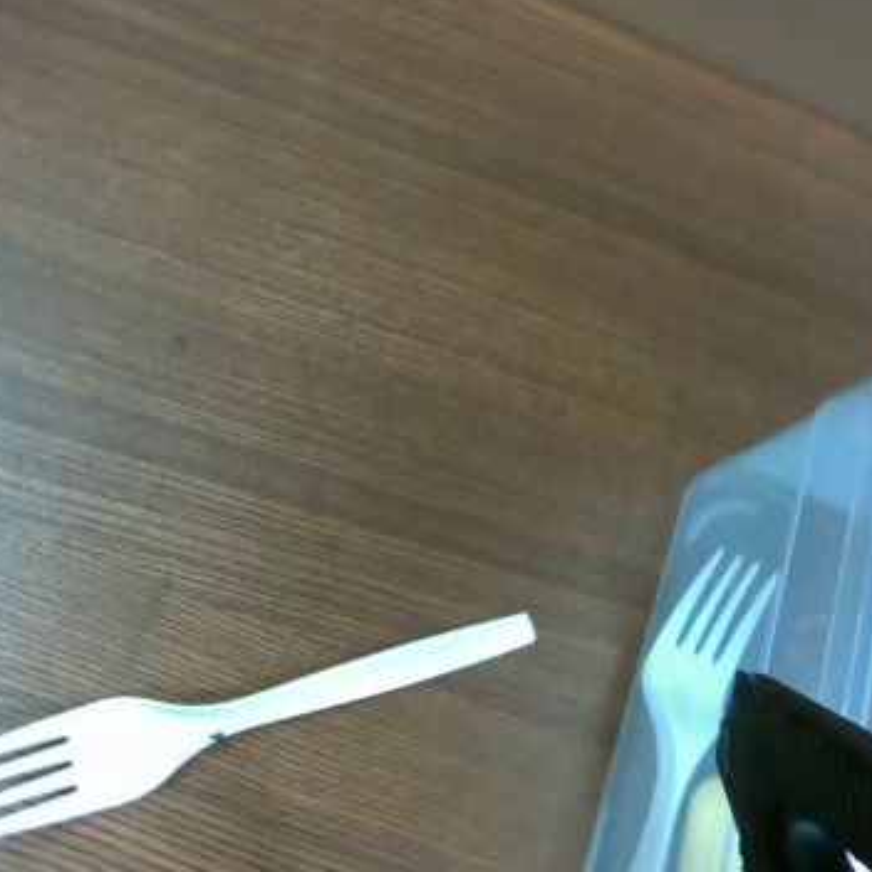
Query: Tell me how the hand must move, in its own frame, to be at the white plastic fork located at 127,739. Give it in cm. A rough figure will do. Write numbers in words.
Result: Six centimetres left / ten centimetres down / nine centimetres forward
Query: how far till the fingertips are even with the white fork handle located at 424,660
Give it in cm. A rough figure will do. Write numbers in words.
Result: Twelve centimetres
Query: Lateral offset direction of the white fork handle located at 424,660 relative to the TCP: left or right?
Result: Right
